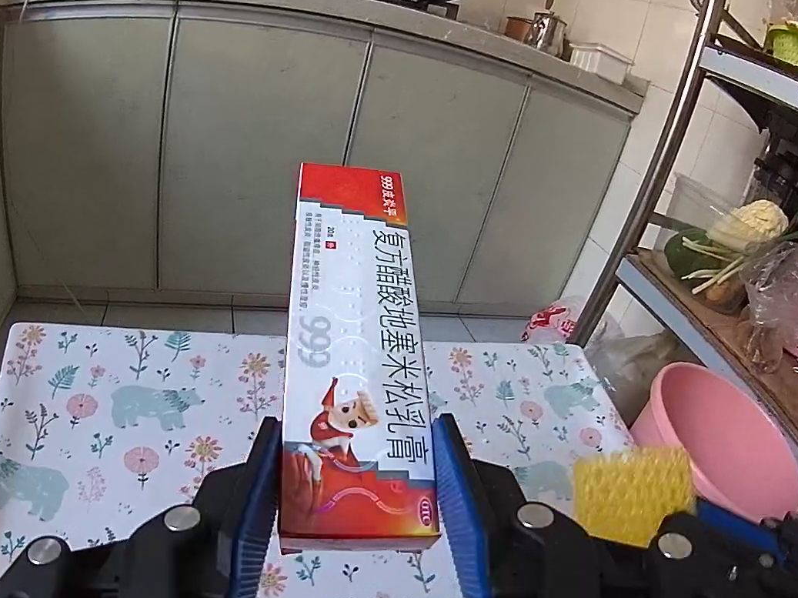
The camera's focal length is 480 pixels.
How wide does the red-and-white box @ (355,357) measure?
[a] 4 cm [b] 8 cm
[a]
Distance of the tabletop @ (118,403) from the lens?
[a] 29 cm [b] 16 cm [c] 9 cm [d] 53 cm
[a]
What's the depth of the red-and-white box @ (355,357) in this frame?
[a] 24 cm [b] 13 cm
[b]
